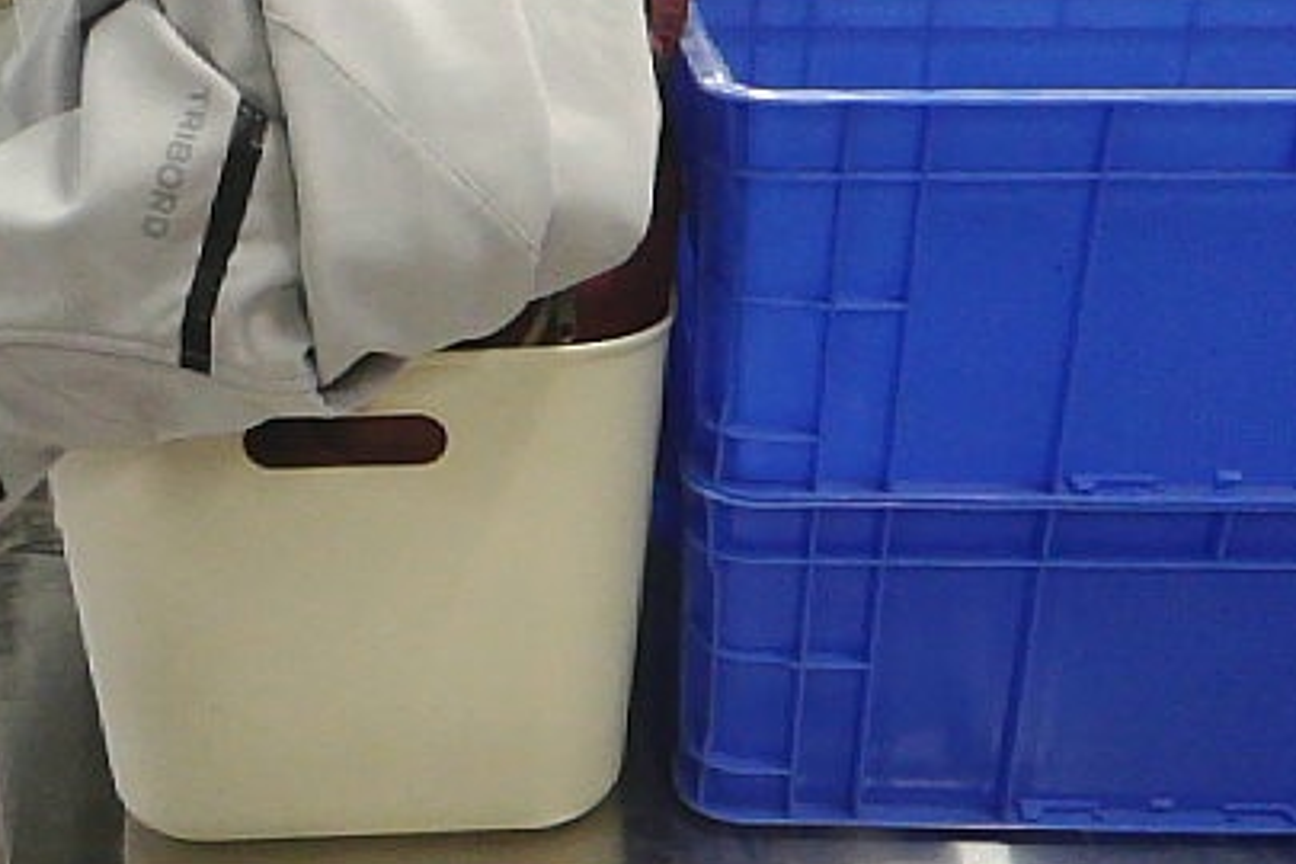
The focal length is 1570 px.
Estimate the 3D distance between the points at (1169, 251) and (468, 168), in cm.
27.7
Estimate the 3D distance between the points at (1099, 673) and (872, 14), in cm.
38.1
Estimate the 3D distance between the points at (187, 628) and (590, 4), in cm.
28.5
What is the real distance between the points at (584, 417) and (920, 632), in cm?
17.4
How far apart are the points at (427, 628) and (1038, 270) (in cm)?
27.5
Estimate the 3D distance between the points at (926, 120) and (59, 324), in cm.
30.9
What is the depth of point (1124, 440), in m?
0.62
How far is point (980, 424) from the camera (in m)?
0.61
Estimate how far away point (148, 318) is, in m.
0.48
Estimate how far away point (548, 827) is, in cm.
68.8
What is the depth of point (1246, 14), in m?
0.84
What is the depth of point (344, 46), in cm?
47.3
